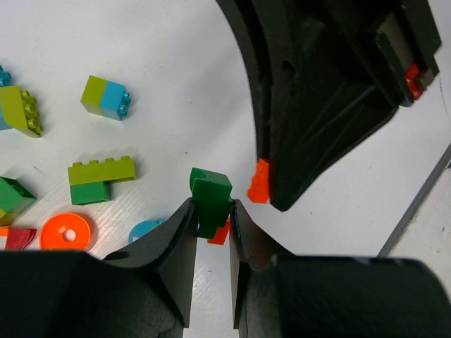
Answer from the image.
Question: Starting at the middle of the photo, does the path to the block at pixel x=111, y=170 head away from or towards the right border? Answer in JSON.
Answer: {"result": "away from"}

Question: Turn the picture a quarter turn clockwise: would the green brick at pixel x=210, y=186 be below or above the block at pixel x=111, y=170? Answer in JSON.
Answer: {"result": "below"}

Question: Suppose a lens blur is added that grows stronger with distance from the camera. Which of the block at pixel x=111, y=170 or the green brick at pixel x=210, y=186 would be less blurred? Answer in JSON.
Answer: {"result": "the green brick"}

